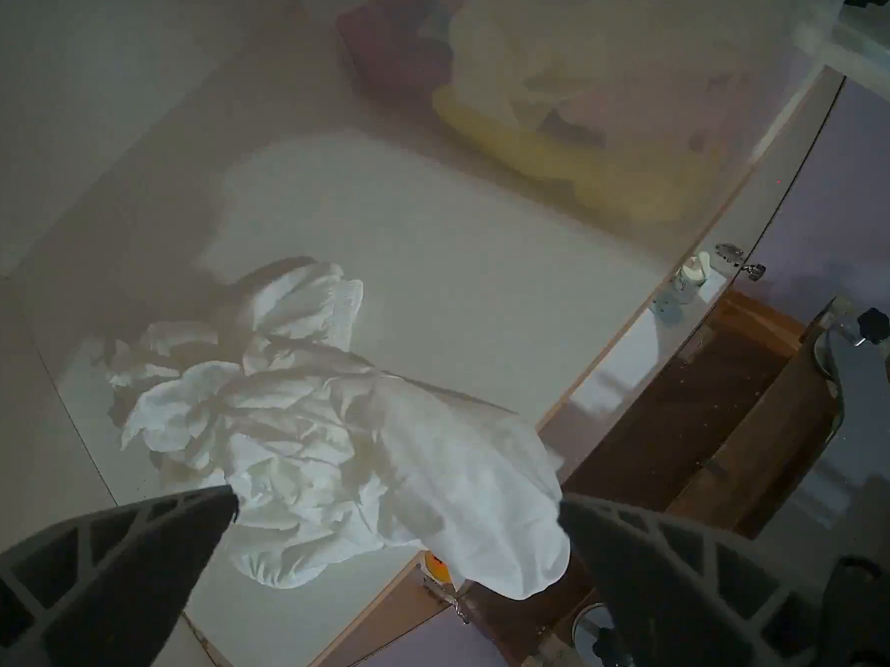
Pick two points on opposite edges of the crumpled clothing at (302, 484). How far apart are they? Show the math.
Physical size ≈ 14.8 cm
Edge pixels: (234, 565), (395, 375)
Apparent size = √((395 - 234)² + (565 - 375)²) = 249 px
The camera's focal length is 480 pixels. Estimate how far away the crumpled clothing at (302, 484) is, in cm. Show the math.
Distance from the camera = focal length · physical size / apparent size = 480 · 14.8 / 249 = 28.5 cm
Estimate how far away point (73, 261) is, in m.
0.464
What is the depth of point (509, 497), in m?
0.241
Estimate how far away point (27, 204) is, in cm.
46.3
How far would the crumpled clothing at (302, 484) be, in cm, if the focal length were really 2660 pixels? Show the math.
Distance from the camera = focal length · physical size / apparent size = 2660 · 14.8 / 249 = 158.1 cm
